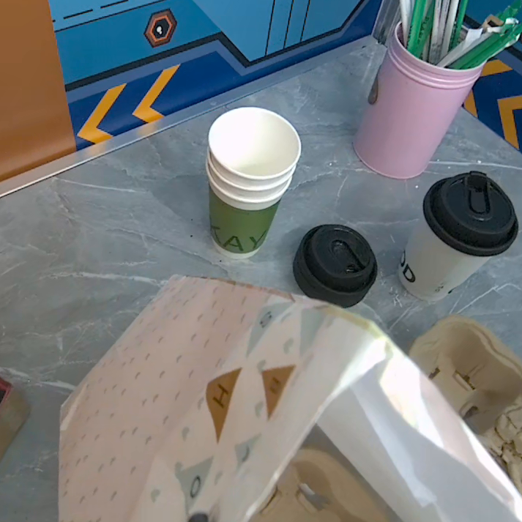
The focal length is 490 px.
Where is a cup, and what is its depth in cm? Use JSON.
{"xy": [469, 226], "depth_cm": 46.2}
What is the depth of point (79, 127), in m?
0.647
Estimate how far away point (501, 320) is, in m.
0.556
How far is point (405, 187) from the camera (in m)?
0.657
